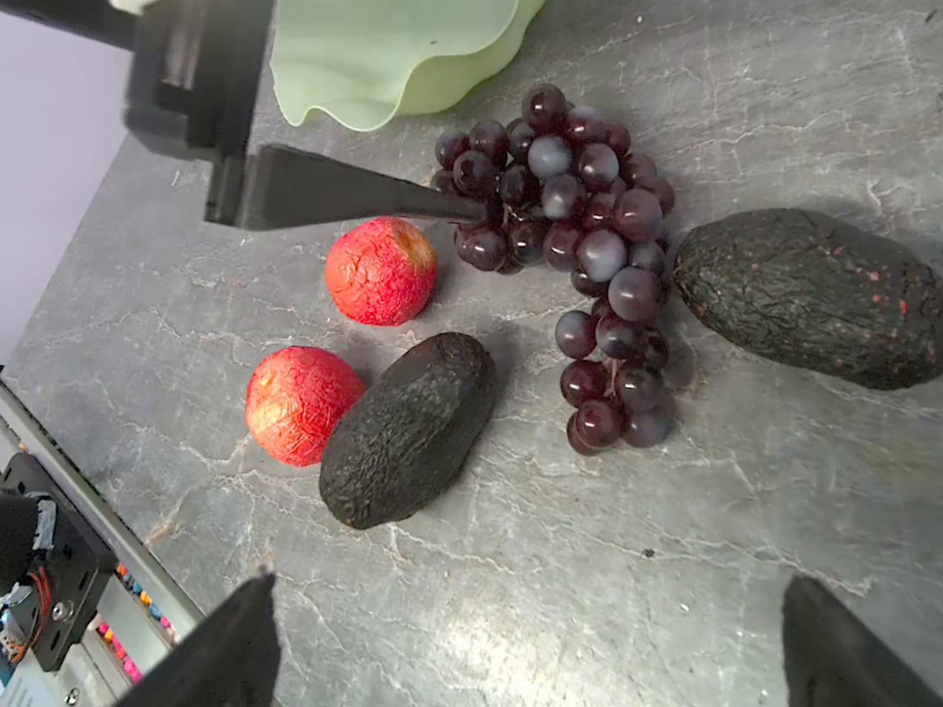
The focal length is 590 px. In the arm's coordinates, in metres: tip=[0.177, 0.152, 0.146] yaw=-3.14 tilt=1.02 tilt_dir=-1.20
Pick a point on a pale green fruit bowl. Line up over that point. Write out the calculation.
Pale green fruit bowl: pixel (393, 32)
Going straight down, the gripper lands at: (723, 596)
Error right in the image ≈ -0.177 m
Error up in the image ≈ 0.333 m
Image right, in the arm's axes = (cos(yaw), sin(yaw)) = (cos(-3.14), sin(-3.14)) = (-1.000, -0.002)
Image up, in the arm's axes = (-sin(yaw), cos(yaw)) = (0.002, -1.000)
Move = error right × image right + error up × image up = -0.177 × (-1.000, -0.002) + 0.333 × (0.002, -1.000) = (0.178, -0.333) m
Goal = tip + move = (0.177, 0.152) + (0.178, -0.333) = (0.355, -0.181) m
Length of the move = √(0.178² + (-0.333)²) = 0.378 m
Lined up to begin with (within 0.02 m)? 0.378 ≥ 0.02, so no
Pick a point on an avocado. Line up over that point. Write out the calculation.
Avocado: pixel (811, 290)
Going straight down, the gripper lands at: (723, 596)
Error right in the image ≈ 0.048 m
Error up in the image ≈ 0.079 m
Image right, in the arm's axes = (cos(yaw), sin(yaw)) = (cos(-3.14), sin(-3.14)) = (-1.000, -0.002)
Image up, in the arm's axes = (-sin(yaw), cos(yaw)) = (0.002, -1.000)
Move = error right × image right + error up × image up = 0.048 × (-1.000, -0.002) + 0.079 × (0.002, -1.000) = (-0.048, -0.079) m
Goal = tip + move = (0.177, 0.152) + (-0.048, -0.079) = (0.129, 0.073) m
Length of the move = √((-0.048)² + (-0.079)²) = 0.092 m
Lined up to begin with (within 0.02 m)? 0.092 ≥ 0.02, so no
